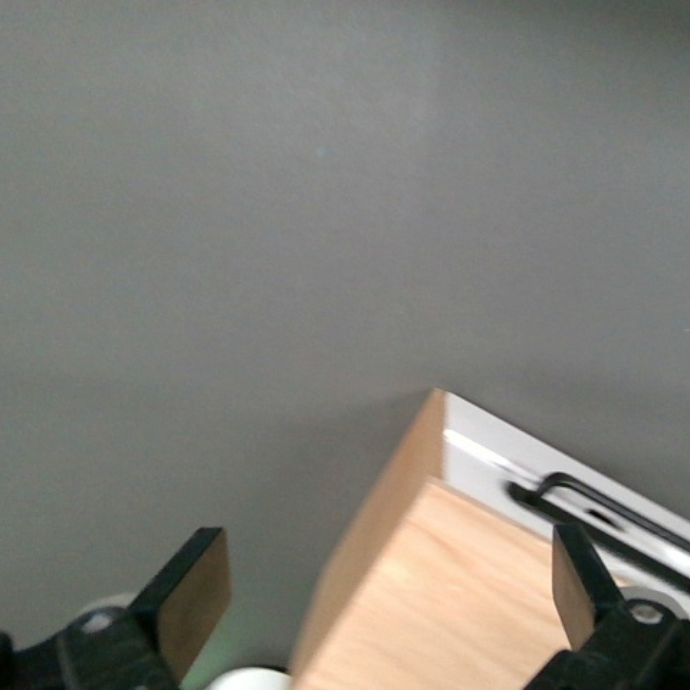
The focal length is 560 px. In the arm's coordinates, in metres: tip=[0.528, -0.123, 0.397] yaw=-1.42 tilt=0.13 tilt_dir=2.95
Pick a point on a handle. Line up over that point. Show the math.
Handle: pixel (643, 523)
Going straight down, the gripper lands at: (434, 327)
Offset right in the picture ≈ 0.165 m
Offset up in the picture ≈ -0.128 m
Picture right, in the arm's axes = (cos(yaw), sin(yaw)) = (cos(-1.42), sin(-1.42)) = (0.150, -0.989)
Picture up, in the arm's axes = (-sin(yaw), cos(yaw)) = (0.989, 0.150)
Move = offset right × picture right + offset up × picture up = 0.165 × (0.150, -0.989) + (-0.128) × (0.989, 0.150) = (-0.102, -0.182) m
New position = tip + move = (0.528, -0.123) + (-0.102, -0.182) = (0.426, -0.305) m
Length of the move = √((-0.102)² + (-0.182)²) = 0.209 m
Lined up before the move (within 0.02 m)? 0.209 ≥ 0.02, so no
